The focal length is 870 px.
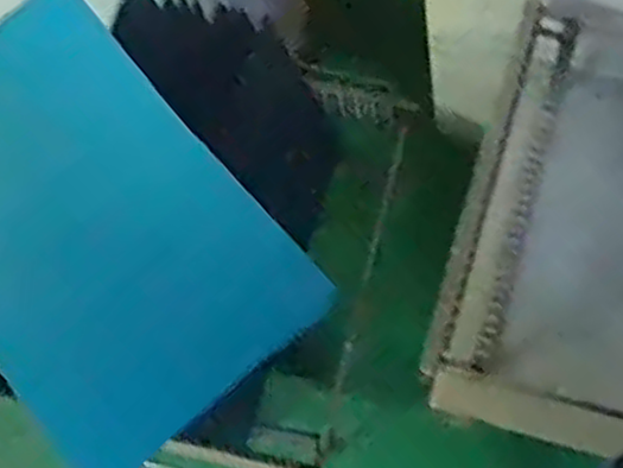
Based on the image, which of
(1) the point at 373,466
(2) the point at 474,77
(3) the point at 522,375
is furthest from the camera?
(1) the point at 373,466

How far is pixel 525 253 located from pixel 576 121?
18.5cm

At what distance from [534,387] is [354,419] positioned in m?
0.547

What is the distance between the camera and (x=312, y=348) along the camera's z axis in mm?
1479

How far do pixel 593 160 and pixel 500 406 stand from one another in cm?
32.2

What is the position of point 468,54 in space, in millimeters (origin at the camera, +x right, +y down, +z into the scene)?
(207, -238, 1137)

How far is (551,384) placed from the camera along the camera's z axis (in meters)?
0.943

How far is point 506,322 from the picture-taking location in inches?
38.51

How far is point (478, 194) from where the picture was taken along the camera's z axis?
2.852 ft

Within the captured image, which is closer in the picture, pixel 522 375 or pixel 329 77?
pixel 522 375

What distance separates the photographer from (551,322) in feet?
3.224

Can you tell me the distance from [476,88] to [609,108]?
0.216m

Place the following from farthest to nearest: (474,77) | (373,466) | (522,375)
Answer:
1. (373,466)
2. (474,77)
3. (522,375)

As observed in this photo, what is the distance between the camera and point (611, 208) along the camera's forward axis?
1025mm

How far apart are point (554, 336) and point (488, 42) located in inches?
14.99

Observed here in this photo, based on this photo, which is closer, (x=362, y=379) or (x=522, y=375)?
(x=522, y=375)

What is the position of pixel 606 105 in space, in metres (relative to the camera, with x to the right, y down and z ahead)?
(0.369, -0.161, 1.053)

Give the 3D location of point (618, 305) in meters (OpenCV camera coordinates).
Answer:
(0.357, 0.085, 0.984)

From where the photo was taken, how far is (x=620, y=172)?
1034 millimetres

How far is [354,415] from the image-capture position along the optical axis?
1.450 metres

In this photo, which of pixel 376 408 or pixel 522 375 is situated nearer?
pixel 522 375

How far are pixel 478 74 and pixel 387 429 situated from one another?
0.611 meters

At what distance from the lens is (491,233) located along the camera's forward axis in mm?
1012
